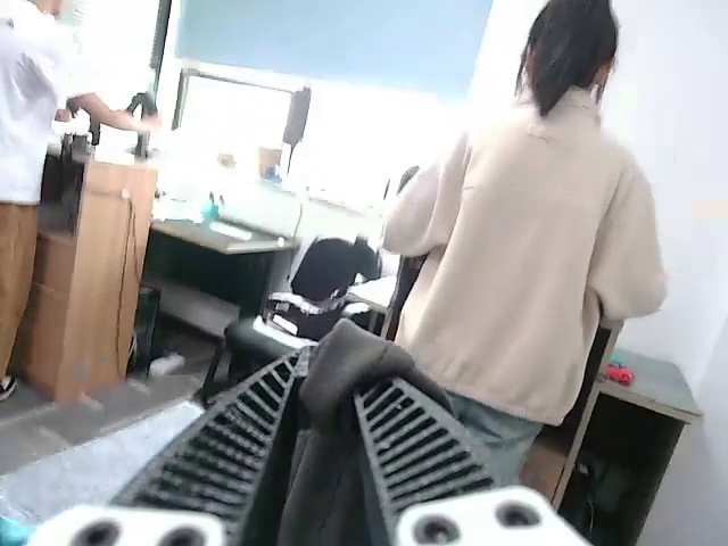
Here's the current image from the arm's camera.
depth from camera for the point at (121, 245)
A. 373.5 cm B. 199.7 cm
B
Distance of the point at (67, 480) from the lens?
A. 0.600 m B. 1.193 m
A
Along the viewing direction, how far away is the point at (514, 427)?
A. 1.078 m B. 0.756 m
A
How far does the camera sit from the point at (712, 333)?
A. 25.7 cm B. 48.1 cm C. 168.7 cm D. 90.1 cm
C
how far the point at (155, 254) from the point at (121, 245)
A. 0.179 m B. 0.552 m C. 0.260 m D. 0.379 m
B
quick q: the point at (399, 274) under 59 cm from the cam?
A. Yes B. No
B
